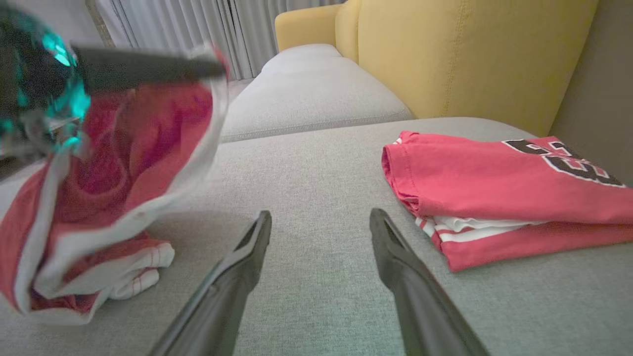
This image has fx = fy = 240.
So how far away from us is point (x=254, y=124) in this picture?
60.7 cm

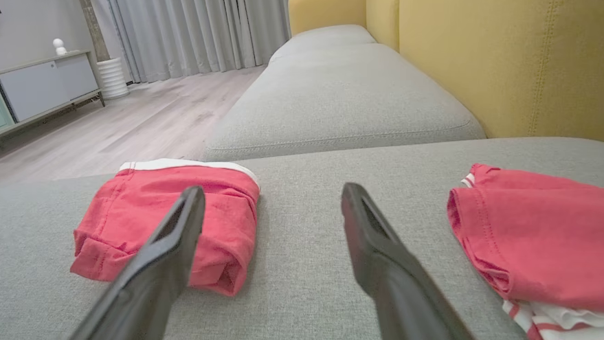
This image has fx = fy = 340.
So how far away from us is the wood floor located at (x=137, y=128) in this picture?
210.2 cm

